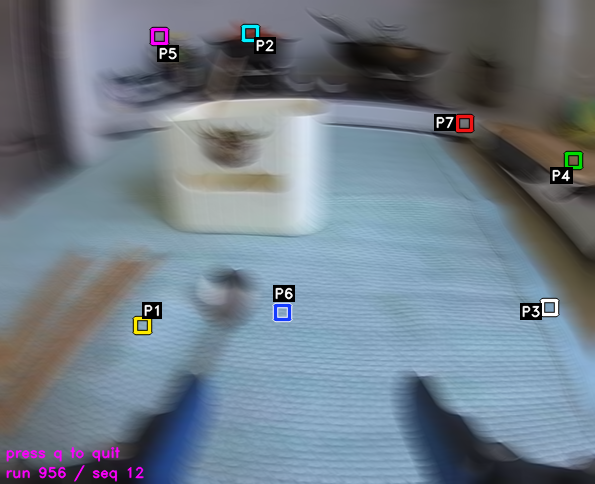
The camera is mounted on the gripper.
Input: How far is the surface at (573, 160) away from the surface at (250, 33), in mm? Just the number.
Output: 952
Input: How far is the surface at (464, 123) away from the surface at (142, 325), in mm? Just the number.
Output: 811
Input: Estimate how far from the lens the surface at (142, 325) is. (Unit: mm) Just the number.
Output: 251
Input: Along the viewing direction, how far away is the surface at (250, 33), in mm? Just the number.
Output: 987
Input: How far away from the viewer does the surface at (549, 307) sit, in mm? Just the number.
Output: 266
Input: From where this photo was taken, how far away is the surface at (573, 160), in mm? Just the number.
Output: 429
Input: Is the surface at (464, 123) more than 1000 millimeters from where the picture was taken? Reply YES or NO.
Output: NO
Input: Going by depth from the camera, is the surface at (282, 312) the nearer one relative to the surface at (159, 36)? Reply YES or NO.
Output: YES
